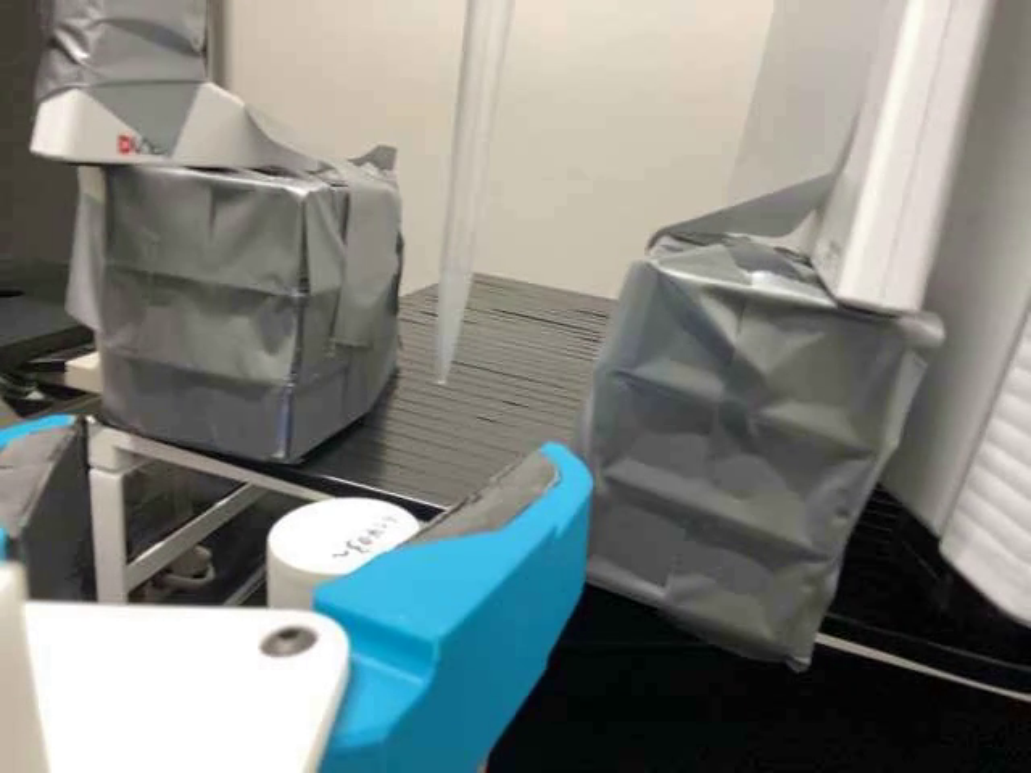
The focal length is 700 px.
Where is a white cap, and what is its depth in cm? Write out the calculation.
Pixel: (342, 549)
Edge pixels: (266, 583), (383, 501)
Size in the image = sqrt((383 - 266)^2 + (583 - 501)^2) = 143 px
Physical size ≈ 3.7 cm
Distance from the camera = focal length * physical size / size in the image = 700 * 3.7 / 143 = 18.1 cm
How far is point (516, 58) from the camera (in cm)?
74.4
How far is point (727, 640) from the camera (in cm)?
23.5
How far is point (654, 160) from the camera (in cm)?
73.3
